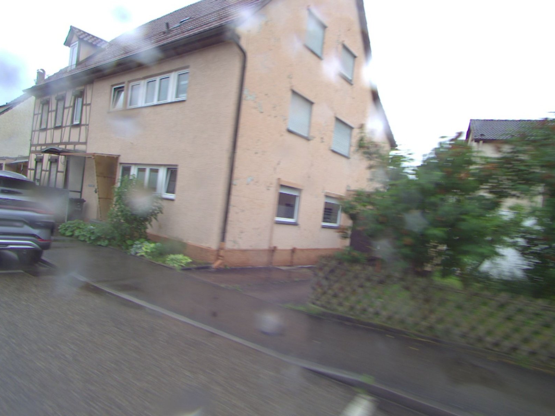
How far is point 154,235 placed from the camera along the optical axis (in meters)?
10.3

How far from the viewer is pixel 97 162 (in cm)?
1146

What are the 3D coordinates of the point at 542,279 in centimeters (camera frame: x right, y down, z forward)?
(392, 102, 507)

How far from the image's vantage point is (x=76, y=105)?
14729 millimetres

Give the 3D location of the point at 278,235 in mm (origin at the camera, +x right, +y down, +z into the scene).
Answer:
(34, 815, 10579)

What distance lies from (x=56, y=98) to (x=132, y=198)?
10830 millimetres

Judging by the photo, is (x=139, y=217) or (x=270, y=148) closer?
(x=139, y=217)

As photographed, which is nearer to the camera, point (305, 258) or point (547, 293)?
point (547, 293)

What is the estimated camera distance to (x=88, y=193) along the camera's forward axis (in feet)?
43.5

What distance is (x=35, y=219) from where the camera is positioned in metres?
5.79

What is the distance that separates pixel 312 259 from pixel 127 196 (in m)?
6.47

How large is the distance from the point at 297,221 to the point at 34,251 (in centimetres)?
735

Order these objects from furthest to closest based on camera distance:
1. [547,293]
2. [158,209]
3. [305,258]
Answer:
[305,258] → [158,209] → [547,293]

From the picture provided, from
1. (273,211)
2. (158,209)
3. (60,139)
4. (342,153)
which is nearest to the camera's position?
(158,209)

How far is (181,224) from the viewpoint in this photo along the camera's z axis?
9.54 m

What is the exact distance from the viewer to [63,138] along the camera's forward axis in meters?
15.2

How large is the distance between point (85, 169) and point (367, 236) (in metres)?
11.8

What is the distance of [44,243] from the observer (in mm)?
6032

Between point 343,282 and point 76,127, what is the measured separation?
43.5ft

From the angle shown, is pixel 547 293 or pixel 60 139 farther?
pixel 60 139

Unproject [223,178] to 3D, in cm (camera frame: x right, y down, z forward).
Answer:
(-138, -71, 866)

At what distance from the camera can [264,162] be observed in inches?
382

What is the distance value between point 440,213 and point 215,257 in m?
5.45
